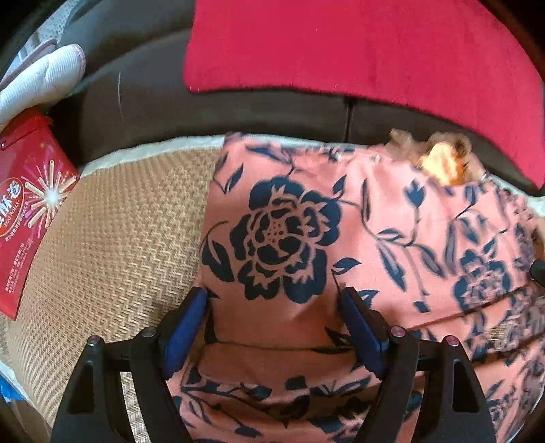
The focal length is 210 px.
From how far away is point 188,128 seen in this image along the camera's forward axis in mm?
256

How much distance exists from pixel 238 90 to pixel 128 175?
18.0 cm

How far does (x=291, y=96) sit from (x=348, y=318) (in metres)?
0.246

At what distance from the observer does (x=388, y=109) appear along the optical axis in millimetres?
218

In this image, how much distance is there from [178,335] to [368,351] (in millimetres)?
81

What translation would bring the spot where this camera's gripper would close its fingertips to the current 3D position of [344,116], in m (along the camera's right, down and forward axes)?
(0.096, -0.191, 0.106)

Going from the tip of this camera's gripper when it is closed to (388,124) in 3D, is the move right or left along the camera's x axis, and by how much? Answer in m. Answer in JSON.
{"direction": "right", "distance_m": 0.164}

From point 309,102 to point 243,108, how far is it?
3.31 inches

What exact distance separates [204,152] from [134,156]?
0.418 feet

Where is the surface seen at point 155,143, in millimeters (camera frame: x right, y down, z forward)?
(-176, -137, 263)

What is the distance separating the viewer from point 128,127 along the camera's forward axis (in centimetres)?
24.0

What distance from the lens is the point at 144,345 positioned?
62 mm

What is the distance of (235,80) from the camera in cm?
20.6

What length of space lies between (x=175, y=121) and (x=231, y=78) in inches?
3.96

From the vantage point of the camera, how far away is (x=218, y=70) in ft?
0.641

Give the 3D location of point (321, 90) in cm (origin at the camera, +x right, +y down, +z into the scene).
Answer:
(6.1, -17.8, 21.1)

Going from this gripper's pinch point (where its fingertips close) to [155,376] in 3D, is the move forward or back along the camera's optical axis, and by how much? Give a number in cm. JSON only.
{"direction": "back", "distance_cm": 8.2}

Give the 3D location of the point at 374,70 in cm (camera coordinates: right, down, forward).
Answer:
(12.9, -20.5, 18.0)

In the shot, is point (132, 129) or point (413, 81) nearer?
point (413, 81)

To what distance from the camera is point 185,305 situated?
92 millimetres

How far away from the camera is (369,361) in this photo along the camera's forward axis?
7.1 cm

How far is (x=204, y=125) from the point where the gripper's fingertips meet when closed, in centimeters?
24.2

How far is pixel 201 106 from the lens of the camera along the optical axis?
0.756ft

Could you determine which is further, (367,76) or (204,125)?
(204,125)
